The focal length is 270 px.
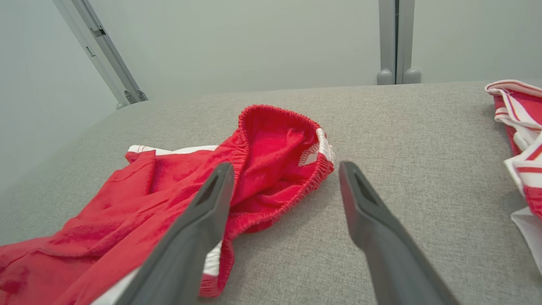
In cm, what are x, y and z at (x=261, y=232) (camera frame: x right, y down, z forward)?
(-0.9, 6.8, 22.6)

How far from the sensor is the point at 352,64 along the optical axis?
28.64 inches

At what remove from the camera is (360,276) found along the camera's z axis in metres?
0.179

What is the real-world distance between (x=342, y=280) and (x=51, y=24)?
1082 mm

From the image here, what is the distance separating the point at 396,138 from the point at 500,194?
0.102 m

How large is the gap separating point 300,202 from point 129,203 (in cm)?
16.4

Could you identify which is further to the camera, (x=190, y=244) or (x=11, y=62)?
(x=11, y=62)

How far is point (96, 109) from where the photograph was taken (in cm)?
94.4

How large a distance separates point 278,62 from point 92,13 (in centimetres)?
72.8

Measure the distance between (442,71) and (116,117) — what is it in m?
0.773

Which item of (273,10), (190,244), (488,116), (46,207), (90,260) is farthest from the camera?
(273,10)

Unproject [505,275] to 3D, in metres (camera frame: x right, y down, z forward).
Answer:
(0.144, 0.075, 0.155)

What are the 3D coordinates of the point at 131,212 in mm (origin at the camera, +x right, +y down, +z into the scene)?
(-129, 55, 245)

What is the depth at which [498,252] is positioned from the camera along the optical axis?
0.545ft

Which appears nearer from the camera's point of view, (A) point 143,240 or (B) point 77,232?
(A) point 143,240

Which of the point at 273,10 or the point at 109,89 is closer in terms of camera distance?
the point at 273,10

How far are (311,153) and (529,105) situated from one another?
0.210m

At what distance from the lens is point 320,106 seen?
1.221 feet

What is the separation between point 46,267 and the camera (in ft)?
0.752

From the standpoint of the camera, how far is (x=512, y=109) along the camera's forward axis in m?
0.230

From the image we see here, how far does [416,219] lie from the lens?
0.198 m

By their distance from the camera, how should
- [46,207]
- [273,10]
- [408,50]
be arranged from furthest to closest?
[273,10]
[408,50]
[46,207]

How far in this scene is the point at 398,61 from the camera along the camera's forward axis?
2.217ft
